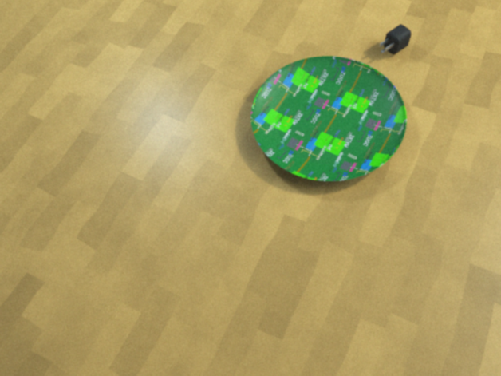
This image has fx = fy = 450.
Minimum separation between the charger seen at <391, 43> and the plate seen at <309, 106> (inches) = 1.6
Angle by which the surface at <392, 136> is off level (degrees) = 25
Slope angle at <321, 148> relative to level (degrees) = 0
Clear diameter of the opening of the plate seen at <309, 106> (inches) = 8.9
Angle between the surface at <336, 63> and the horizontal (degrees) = 30
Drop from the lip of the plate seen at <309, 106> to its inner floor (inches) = 0.7
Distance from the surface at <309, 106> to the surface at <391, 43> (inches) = 6.8
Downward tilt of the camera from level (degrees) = 62
